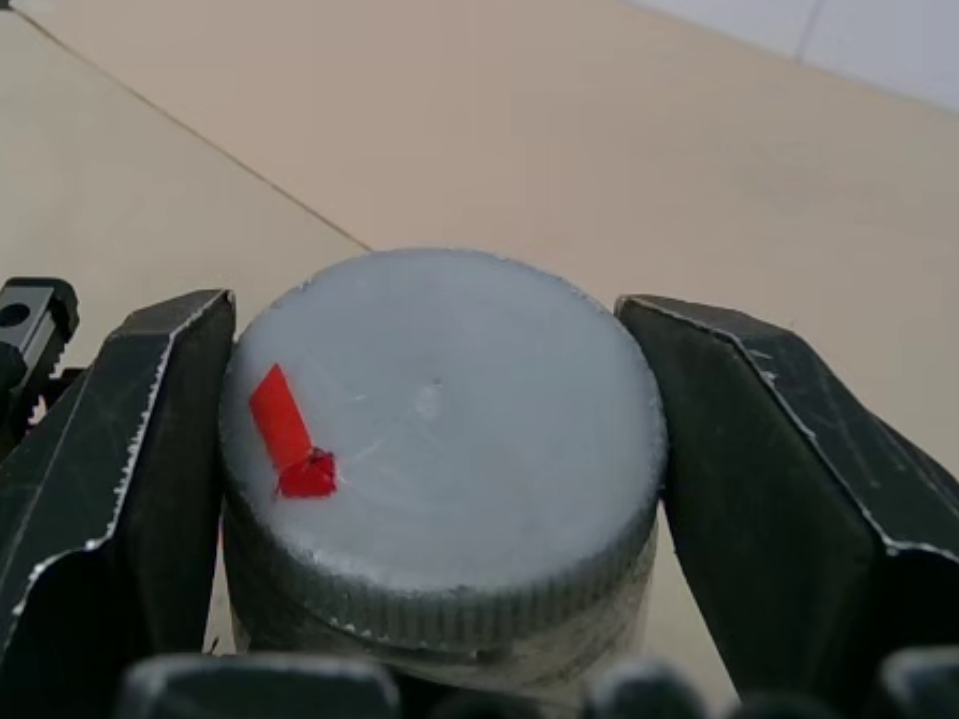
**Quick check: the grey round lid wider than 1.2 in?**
yes

